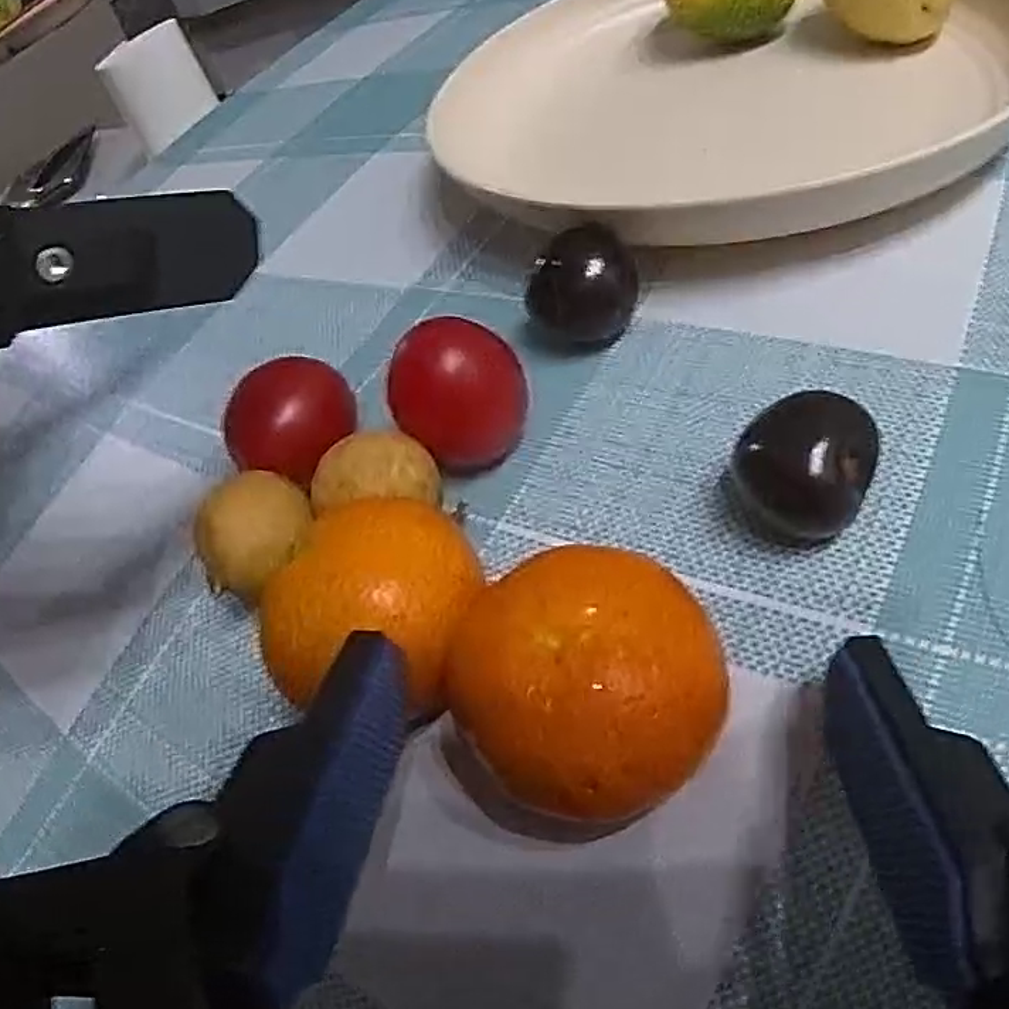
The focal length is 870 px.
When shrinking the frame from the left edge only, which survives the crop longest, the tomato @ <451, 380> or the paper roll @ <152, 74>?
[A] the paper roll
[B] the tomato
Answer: B
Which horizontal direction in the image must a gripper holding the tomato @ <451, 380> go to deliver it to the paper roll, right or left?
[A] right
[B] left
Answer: B
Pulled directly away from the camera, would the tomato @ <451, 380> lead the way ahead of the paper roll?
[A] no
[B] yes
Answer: A
